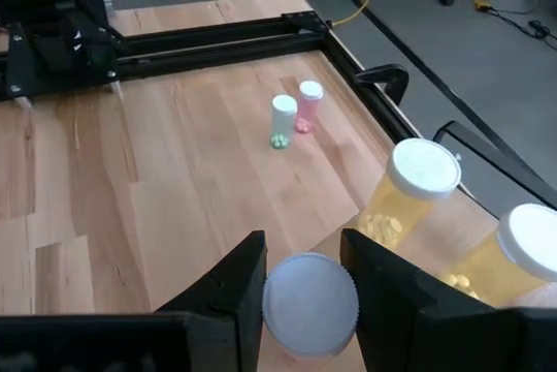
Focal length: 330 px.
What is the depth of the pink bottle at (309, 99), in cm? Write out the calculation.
Physical span ≈ 6.2 cm
Endpoints: (306, 132), (312, 81)
Apparent span = √((312 - 306)² + (132 - 81)²) = 51 px
Depth = focal length · physical span / apparent span = 330 · 6.2 / 51 = 40.1 cm
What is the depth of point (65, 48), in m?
0.395
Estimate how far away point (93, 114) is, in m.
0.412
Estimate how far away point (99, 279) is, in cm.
29.5
